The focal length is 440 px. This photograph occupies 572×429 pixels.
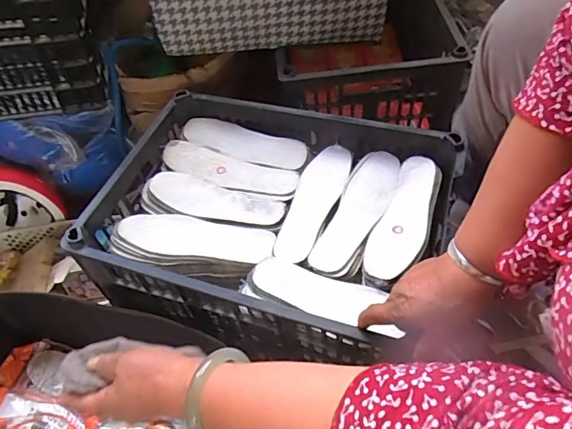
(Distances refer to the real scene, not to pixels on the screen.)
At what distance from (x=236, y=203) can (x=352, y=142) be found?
212 mm

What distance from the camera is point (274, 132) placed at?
2.469ft

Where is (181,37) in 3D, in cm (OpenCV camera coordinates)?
(-18.7, -31.8, 79.7)

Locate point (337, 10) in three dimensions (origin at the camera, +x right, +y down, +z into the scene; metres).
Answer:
(0.090, -0.355, 0.774)

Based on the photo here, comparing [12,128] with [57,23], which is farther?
[12,128]

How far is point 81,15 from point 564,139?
69.6cm

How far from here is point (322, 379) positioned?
305 millimetres

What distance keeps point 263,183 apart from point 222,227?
102 mm

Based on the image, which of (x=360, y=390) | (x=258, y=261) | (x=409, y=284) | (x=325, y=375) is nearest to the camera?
(x=360, y=390)

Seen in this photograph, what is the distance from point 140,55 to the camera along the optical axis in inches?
41.02

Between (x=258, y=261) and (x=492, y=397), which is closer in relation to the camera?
(x=492, y=397)

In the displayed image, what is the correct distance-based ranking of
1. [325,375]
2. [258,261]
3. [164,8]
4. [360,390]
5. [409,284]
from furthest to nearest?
1. [164,8]
2. [258,261]
3. [409,284]
4. [325,375]
5. [360,390]

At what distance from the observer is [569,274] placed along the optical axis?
235 millimetres

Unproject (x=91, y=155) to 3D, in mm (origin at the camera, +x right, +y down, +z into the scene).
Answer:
(-388, -117, 885)

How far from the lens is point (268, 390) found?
0.305 metres

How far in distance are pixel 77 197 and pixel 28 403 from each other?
1.264ft

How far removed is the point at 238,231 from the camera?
0.662 meters

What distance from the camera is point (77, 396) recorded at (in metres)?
0.390

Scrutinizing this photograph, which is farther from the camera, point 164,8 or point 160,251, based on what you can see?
point 164,8

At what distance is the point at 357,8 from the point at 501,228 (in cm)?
55.3

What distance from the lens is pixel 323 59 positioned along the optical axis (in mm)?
1099

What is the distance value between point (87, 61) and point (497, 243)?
2.160 feet

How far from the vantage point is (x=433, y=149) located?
0.667m
